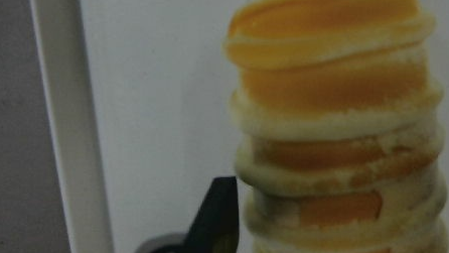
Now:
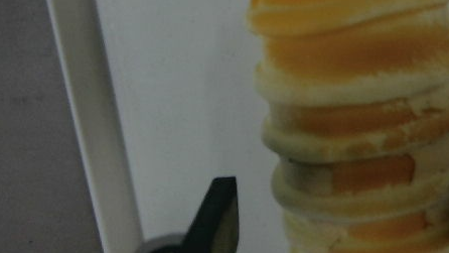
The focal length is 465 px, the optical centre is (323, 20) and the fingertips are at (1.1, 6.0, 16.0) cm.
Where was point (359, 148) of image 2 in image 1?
[326, 184]
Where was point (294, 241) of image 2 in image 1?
out of view
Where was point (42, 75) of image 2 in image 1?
[23, 79]
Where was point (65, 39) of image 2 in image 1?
[48, 48]
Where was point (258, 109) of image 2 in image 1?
[234, 131]
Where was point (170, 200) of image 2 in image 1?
[142, 212]
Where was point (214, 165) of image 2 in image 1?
[188, 182]
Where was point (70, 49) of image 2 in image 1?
[52, 58]
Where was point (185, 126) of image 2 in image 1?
[162, 141]
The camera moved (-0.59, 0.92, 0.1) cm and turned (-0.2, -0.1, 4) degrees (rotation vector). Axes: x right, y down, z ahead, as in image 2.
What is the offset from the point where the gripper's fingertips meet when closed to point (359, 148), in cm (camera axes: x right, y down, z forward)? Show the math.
In image 1: (326, 184)
Lens distortion: small
With the camera's turn undone = (326, 184) rotated by (0.2, 0.1, -4) degrees = (338, 182)
Disparity in y = 182 - 148 = 34 px
Pixels from centre = 182 - 20 = 162 px
Depth = (focal length · move down - pixels from centre · move ahead) / disparity = (465 · 0.92 - 162 · 0.1) / 34 = (427.8 - 16.2) / 34 = 411.6 / 34 = 12.1 cm
Right of the camera = (x - centre x) · depth / focal length = (359 - 323) · 12.1 / 465 = 0.9 cm
Down from the camera = (y - centre y) · depth / focal length = (148 - 20) · 12.1 / 465 = 3.3 cm
From the fingertips = (right, down, depth) - fingertips = (0.9, 3.3, 12.1) - (1.1, 6.0, 16.0) = (-0.2, -2.7, -3.9) cm
Between the fingers? no
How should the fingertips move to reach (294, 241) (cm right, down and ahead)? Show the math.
In image 1: out of view, so can't triangulate
Estimated depth ≈ 14.6 cm
Right of the camera = (x - centre x) · depth / focal length = (294 - 323) · 14.6 / 465 = -0.9 cm
Down from the camera = (y - centre y) · depth / focal length = (241 - 20) · 14.6 / 465 = 6.9 cm
From the fingertips = (right, down, depth) - fingertips = (-0.9, 6.9, 14.6) - (1.1, 6.0, 16.0) = (-2.0, 0.9, -1.4) cm
Between the fingers? maybe
